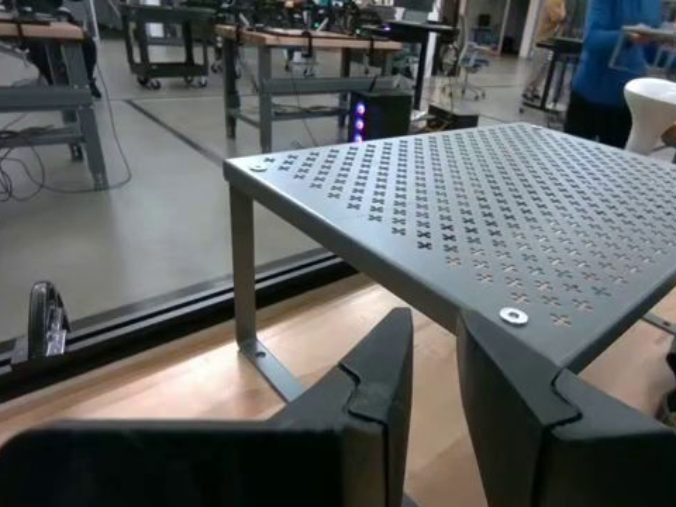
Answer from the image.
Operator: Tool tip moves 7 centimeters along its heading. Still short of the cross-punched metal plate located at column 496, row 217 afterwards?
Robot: Yes.
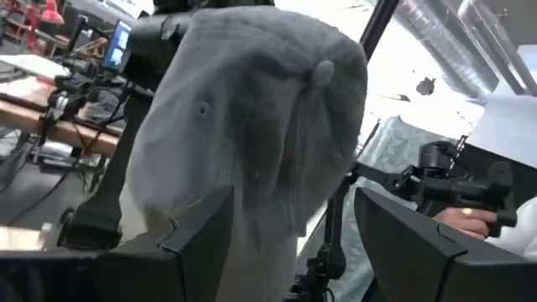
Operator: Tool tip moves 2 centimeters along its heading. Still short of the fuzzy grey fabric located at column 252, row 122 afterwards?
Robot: Yes.
